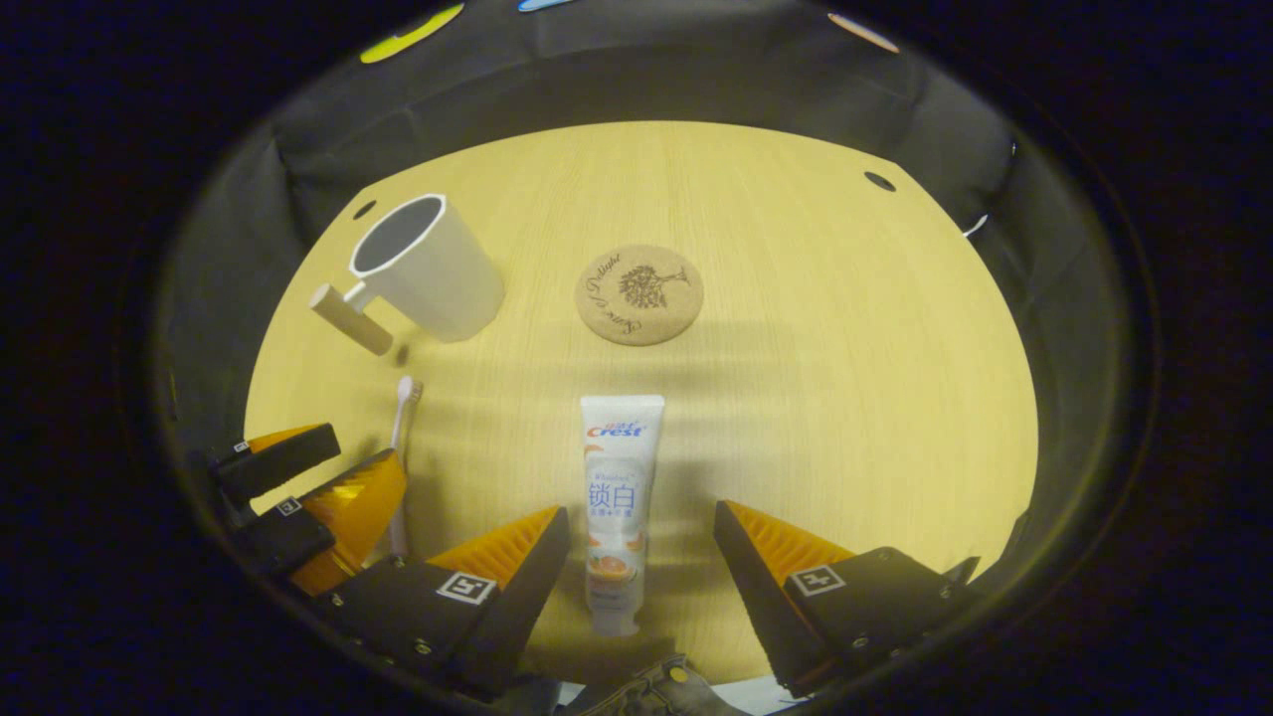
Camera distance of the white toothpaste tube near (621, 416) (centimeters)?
Close to 18.7 cm.
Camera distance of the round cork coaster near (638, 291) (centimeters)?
Close to 22.7 cm.
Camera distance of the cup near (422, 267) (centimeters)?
Close to 14.3 cm.
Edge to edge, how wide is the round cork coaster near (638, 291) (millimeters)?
95 mm
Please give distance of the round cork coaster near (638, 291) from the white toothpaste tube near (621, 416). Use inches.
approx 4.1 in
